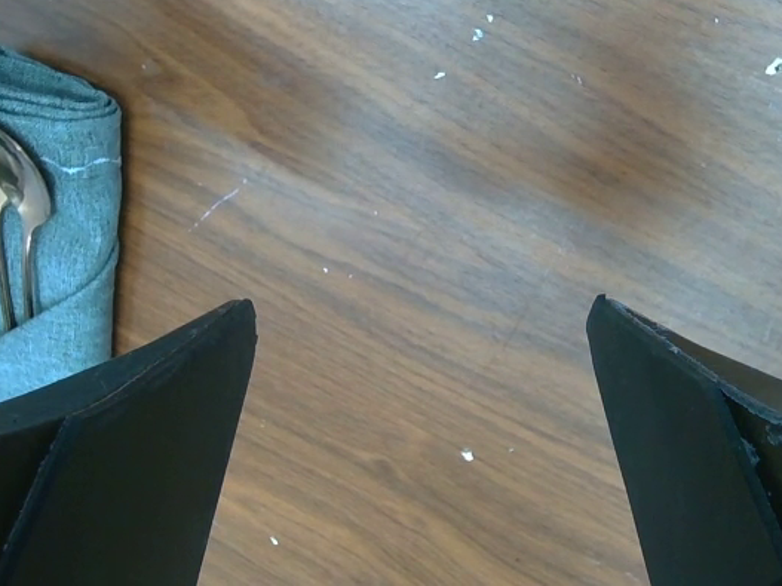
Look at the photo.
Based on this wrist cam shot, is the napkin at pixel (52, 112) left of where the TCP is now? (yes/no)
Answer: yes
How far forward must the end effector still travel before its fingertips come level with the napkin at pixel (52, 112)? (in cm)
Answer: approximately 10.8 cm
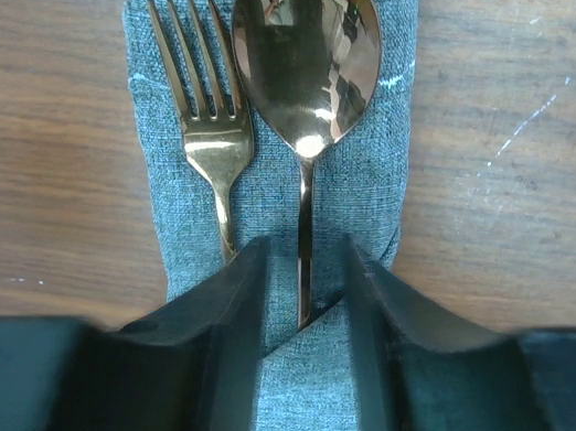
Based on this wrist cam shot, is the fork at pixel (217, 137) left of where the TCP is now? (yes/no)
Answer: yes
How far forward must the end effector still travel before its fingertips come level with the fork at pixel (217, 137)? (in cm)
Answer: approximately 2.1 cm
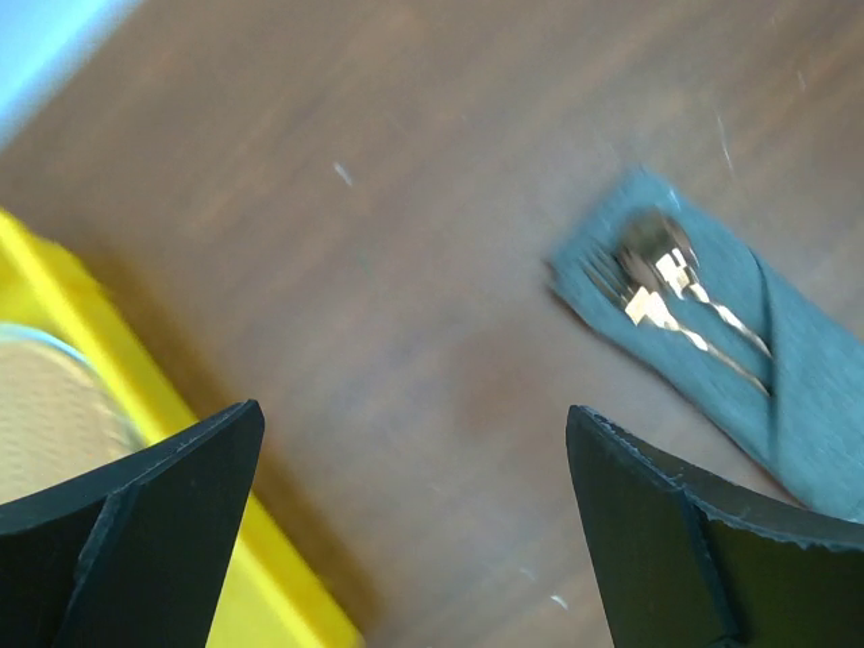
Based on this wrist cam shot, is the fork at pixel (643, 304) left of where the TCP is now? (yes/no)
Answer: no
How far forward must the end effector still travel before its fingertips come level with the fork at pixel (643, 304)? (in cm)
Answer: approximately 13.4 cm
